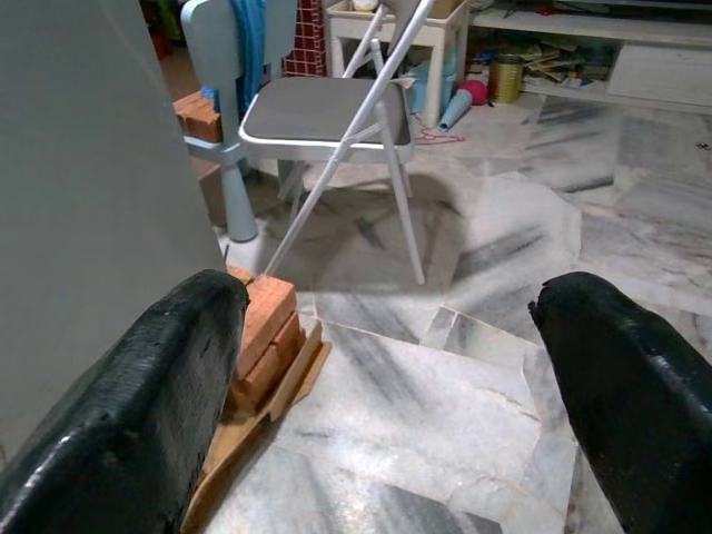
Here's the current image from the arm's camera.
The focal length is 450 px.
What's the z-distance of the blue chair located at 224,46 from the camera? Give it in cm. 97.7 cm
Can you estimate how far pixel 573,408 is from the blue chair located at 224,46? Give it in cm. 107.2 cm
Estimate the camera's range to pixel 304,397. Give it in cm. 90.7 cm
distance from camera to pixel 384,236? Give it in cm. 127.5 cm
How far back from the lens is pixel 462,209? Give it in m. 1.360 m
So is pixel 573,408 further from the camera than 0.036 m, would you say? yes
